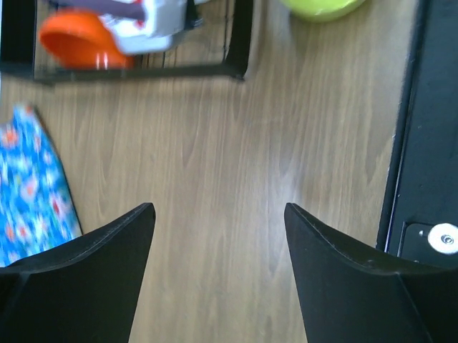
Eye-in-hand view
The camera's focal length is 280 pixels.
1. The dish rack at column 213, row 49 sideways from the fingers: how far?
That's 0.6 inches left.
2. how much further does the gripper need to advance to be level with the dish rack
11.0 inches along the approach axis.
